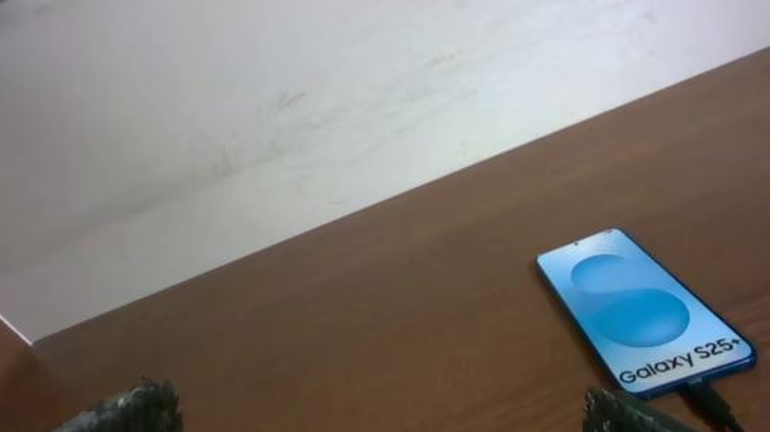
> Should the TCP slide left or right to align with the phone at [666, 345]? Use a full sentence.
The side of the gripper that the phone is on is the right.
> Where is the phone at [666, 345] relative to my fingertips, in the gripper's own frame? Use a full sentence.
It's 16.8 centimeters right, 10.0 centimeters down and 15.0 centimeters forward in the gripper's frame.
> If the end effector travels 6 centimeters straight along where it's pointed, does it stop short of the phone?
Yes
